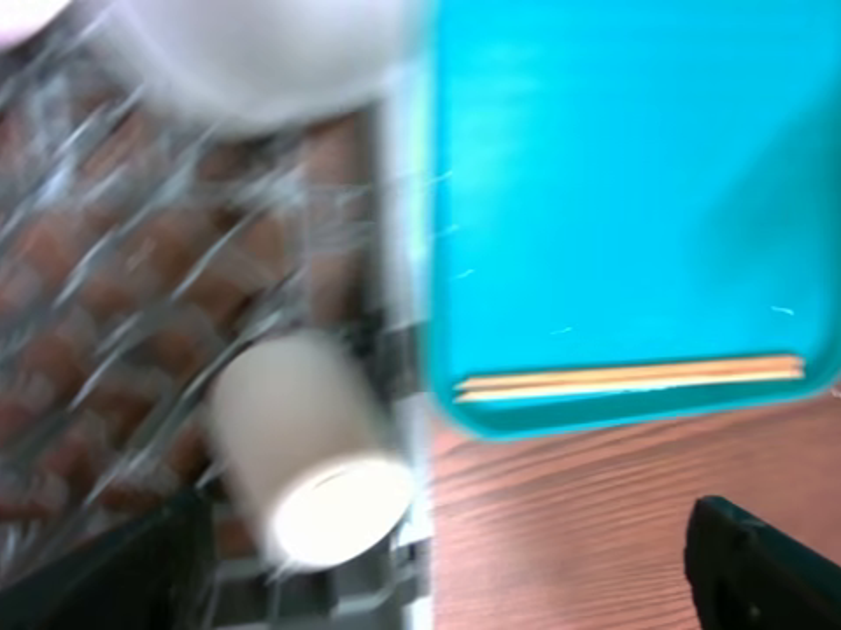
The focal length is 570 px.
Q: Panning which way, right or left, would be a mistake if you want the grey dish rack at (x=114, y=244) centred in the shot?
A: Right.
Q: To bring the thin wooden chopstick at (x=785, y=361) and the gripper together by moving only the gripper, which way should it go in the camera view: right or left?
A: Right.
